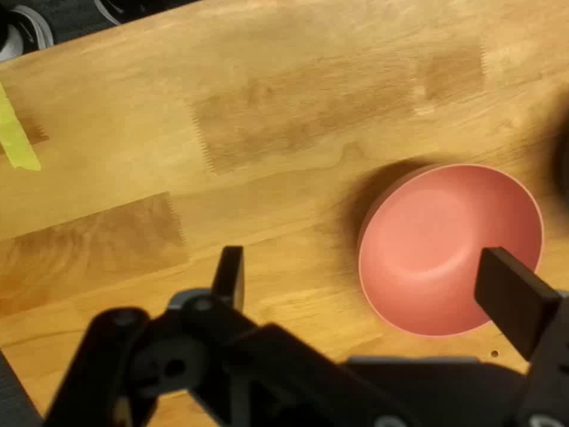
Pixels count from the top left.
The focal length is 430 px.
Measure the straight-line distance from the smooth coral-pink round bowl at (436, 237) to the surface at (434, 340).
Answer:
About 0.129 m.
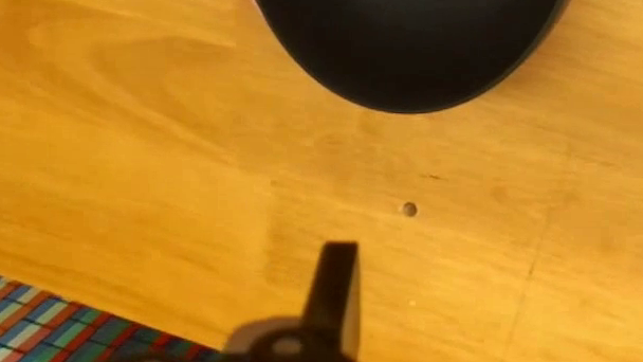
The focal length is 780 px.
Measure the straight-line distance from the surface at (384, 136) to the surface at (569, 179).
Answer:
About 0.110 m.
